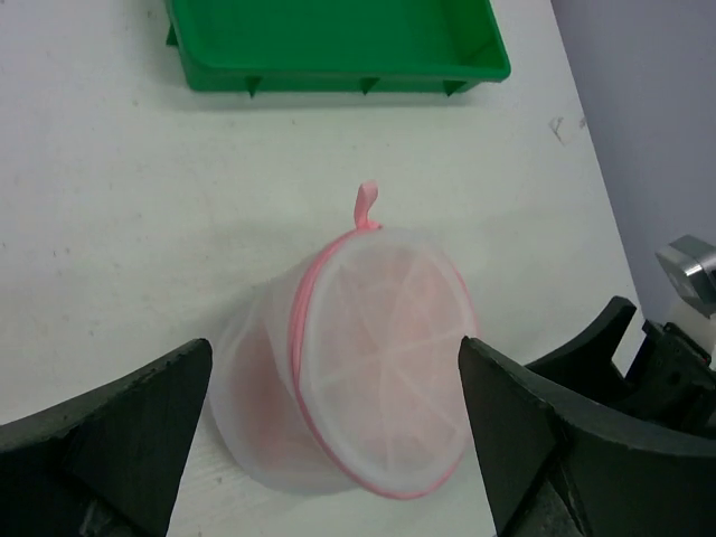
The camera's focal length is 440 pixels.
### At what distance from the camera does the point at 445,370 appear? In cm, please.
28.4 cm

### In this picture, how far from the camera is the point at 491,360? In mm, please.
119 mm

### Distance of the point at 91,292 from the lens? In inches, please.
11.7 in

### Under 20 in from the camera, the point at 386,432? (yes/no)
yes

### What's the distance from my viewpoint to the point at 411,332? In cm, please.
27.8 cm

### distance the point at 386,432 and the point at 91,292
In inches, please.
8.7 in

